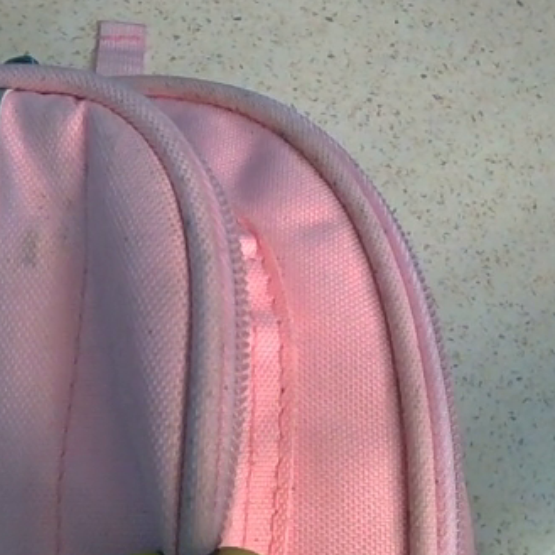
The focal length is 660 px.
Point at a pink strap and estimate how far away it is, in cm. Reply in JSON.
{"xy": [122, 39], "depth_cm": 36.6}
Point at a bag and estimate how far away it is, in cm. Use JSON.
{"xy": [5, 329], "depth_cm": 12.1}
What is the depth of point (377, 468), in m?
0.11
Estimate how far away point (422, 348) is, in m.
0.11
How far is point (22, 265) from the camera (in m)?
0.12
